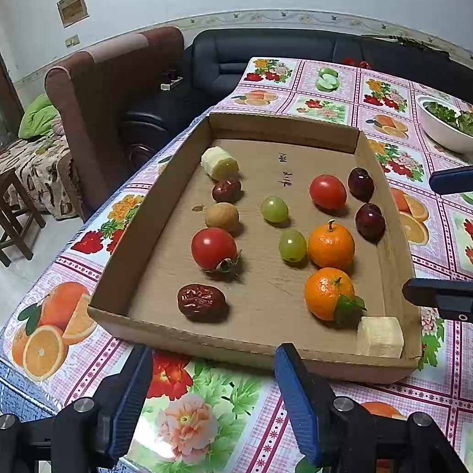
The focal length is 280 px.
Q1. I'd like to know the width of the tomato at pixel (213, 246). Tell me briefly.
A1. Something like 0.032 metres.

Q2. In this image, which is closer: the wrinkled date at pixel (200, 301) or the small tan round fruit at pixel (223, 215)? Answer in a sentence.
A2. I'd say the wrinkled date.

